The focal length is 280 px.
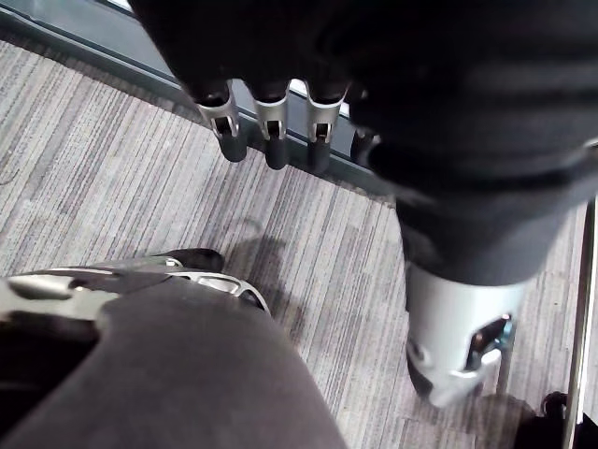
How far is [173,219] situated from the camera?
1.761ft

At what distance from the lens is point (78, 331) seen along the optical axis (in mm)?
126

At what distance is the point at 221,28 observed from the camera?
69 mm

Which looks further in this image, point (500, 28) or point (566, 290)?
point (566, 290)

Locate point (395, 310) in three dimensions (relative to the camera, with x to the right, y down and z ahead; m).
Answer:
(0.198, 0.172, 0.626)

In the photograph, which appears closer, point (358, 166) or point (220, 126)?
point (220, 126)

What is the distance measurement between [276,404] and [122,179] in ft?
1.815

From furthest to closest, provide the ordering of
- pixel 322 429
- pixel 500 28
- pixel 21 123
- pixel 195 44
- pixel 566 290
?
1. pixel 566 290
2. pixel 21 123
3. pixel 322 429
4. pixel 195 44
5. pixel 500 28

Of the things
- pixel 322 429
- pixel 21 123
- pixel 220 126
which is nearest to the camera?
pixel 322 429

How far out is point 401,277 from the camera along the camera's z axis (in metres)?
0.638

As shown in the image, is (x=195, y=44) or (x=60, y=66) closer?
(x=195, y=44)

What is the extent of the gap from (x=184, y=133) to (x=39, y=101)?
9.82 inches

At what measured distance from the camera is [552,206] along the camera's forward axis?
0.062 metres

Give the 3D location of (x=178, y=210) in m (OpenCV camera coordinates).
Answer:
(-0.244, -0.041, 0.541)

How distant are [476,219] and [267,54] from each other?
0.067 m

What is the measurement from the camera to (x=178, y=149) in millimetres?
555

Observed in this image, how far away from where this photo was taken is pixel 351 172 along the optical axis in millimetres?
575

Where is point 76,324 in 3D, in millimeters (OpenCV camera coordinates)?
(-107, 42, 131)

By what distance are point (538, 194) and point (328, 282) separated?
1.797 ft

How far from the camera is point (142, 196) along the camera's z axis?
529 mm

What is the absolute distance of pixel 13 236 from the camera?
47.3cm

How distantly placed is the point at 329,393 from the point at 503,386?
0.436 meters
